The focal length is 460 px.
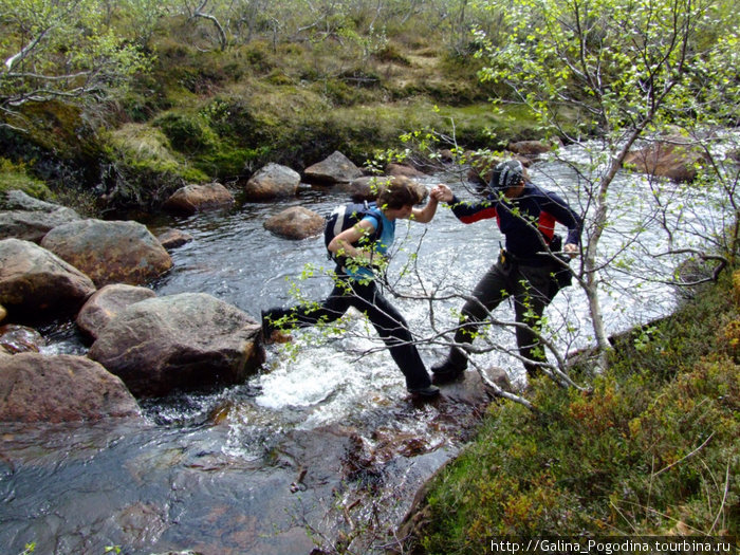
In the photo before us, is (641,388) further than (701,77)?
No

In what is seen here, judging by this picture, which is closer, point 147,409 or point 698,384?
point 698,384

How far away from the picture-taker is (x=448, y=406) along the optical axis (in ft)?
17.0

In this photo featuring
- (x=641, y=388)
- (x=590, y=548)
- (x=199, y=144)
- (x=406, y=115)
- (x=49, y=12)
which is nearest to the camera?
(x=590, y=548)

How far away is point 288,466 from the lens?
4.27 meters

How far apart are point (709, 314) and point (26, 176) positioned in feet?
45.4

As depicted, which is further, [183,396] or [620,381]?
[183,396]

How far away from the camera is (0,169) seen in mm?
10742

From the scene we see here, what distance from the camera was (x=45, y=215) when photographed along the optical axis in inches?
378

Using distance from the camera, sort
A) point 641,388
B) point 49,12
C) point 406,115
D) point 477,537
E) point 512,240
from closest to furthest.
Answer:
1. point 477,537
2. point 641,388
3. point 512,240
4. point 49,12
5. point 406,115

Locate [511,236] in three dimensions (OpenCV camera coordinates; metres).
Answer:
(1.48, -0.43, 4.80)

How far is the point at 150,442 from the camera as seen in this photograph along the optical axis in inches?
176

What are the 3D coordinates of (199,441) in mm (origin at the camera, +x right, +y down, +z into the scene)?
(-1704, 1636, 4574)

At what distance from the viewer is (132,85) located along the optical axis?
58.7 ft

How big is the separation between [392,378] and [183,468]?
2588 mm

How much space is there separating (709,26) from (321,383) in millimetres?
6621

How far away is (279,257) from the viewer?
9.93 meters

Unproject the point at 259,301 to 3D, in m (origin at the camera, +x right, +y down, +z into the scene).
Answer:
(-1.95, 0.43, 8.08)

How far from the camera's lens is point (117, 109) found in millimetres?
16234

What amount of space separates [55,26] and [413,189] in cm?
958

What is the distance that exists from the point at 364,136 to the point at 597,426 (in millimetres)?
17822

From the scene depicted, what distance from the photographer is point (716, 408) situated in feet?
8.77

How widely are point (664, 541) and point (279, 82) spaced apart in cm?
2468
